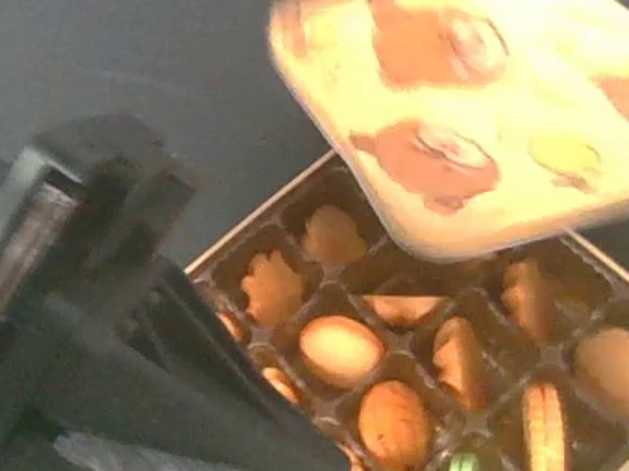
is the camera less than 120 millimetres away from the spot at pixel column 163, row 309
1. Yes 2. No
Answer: 2.
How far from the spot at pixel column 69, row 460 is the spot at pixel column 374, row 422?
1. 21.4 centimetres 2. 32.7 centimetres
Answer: 1.
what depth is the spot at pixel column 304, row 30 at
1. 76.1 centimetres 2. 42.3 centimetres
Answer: 2.
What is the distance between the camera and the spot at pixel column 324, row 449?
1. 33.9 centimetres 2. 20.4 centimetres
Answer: 2.
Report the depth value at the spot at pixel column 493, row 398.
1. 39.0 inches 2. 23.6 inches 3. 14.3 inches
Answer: 3.
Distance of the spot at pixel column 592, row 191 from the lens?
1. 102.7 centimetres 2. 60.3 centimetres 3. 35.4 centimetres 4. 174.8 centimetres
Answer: 3.
